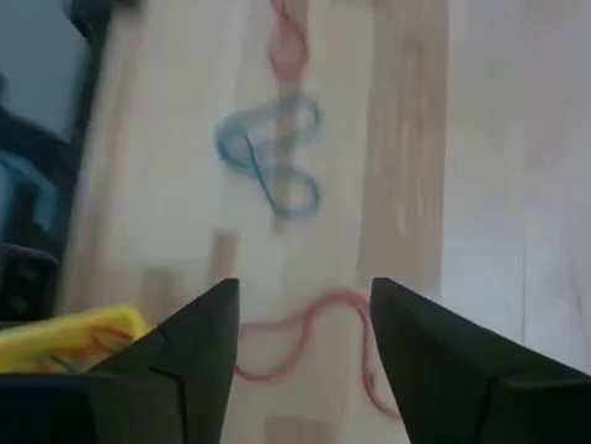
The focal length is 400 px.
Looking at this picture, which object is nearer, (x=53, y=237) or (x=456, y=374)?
(x=456, y=374)

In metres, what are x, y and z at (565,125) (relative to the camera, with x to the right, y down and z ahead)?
(0.155, -0.056, 0.240)

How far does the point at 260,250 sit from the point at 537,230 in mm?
156

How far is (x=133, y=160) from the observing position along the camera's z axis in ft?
0.854

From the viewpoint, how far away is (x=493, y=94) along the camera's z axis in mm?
248

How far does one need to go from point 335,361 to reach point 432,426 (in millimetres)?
152

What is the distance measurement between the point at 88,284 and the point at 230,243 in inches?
3.79

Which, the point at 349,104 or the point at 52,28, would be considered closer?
the point at 349,104

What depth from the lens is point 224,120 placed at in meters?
0.260

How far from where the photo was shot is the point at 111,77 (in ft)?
0.904

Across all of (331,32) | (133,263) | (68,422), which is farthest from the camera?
(331,32)

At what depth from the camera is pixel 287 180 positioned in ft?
0.813

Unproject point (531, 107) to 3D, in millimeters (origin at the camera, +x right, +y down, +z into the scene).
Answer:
(138, -67, 244)

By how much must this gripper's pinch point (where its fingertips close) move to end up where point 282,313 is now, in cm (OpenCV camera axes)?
(-1.1, 3.4, 12.2)

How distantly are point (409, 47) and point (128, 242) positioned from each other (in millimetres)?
218

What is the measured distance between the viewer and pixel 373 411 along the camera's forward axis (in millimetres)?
216

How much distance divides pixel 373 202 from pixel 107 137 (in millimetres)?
183

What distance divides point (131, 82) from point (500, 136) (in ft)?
0.795

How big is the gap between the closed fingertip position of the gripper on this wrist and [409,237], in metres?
0.140

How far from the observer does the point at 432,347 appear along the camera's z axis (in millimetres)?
76

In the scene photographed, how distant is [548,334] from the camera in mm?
217

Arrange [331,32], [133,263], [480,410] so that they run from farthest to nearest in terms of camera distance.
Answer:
1. [331,32]
2. [133,263]
3. [480,410]

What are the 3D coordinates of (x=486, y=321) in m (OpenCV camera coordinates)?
(0.103, 0.054, 0.221)

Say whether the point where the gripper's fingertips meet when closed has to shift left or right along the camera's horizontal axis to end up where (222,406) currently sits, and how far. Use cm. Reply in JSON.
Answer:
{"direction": "left", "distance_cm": 1.9}

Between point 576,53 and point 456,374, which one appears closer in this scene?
point 456,374

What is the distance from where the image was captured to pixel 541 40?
25.3 centimetres

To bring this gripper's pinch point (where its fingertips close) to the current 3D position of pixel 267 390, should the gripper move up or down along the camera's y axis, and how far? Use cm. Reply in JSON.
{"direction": "down", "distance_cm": 7.5}
